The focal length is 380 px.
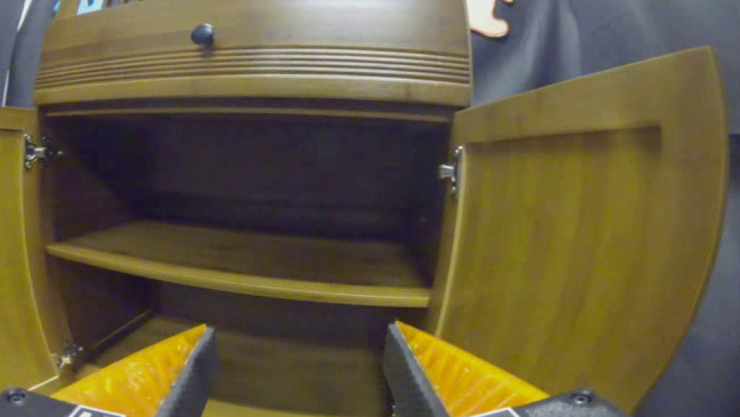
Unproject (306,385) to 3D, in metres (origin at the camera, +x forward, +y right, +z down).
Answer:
(0.594, -0.101, 0.372)

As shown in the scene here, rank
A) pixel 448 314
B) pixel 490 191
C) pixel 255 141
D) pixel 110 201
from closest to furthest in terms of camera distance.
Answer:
pixel 490 191
pixel 448 314
pixel 110 201
pixel 255 141

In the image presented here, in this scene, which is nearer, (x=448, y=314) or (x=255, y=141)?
(x=448, y=314)

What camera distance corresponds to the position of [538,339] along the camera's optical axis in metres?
0.216

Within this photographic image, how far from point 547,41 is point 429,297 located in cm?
103.1

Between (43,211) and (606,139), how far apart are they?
0.628m

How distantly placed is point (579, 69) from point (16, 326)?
4.983 feet

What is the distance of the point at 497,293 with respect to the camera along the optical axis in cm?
28.2

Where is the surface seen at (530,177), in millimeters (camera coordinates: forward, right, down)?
(244, 116, -23)

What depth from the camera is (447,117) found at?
0.365m

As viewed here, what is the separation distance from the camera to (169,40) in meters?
0.326

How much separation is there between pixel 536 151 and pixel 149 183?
28.75 inches

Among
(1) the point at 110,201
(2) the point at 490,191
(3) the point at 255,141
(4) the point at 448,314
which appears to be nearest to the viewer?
(2) the point at 490,191

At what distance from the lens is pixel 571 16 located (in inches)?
36.81

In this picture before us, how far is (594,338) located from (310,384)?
1.868 feet

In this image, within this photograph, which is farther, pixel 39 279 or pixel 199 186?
pixel 199 186

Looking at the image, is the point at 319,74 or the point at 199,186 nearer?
the point at 319,74

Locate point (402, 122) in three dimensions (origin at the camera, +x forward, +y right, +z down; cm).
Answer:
(40.6, 3.9, -11.0)

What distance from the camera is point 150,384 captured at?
87 mm

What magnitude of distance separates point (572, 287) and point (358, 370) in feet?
1.942

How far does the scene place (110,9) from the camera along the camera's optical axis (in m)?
0.315

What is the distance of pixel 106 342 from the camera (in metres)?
0.537

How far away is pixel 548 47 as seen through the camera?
3.150 ft
